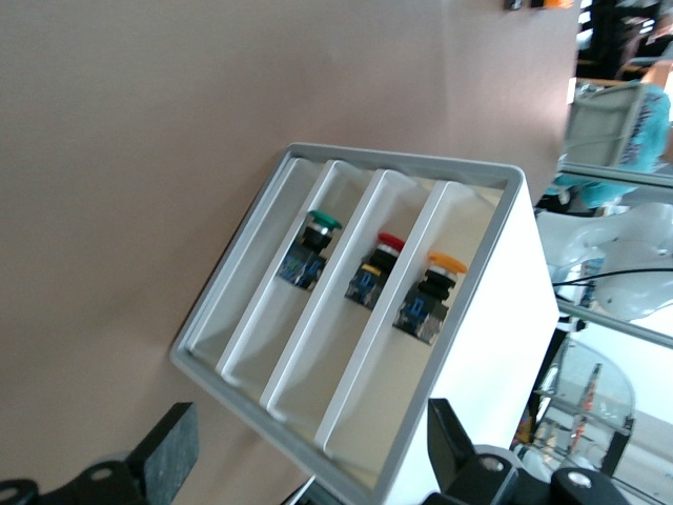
<question>what is distance between the button at (430, 296) and the surface at (307, 95)
a) 29.5 cm
b) 43.2 cm</question>
<answer>a)</answer>
<question>What's the distance between the surface at (597, 277) and the surface at (616, 170)?
a) 76.6 cm
b) 53.7 cm</question>
<answer>a)</answer>
<question>What depth does the camera see the surface at (424, 54) at?
a) 123.1 cm
b) 446.2 cm
c) 64.6 cm
d) 234.3 cm</question>
<answer>c)</answer>
<question>Need the closer of the surface at (616, 170) and the button at (430, 296) to the camera.
a) the button at (430, 296)
b) the surface at (616, 170)</question>
<answer>a)</answer>
<question>The surface at (118, 318) — depth?
a) 39.8 cm
b) 16.2 cm
c) 25.4 cm</question>
<answer>a)</answer>
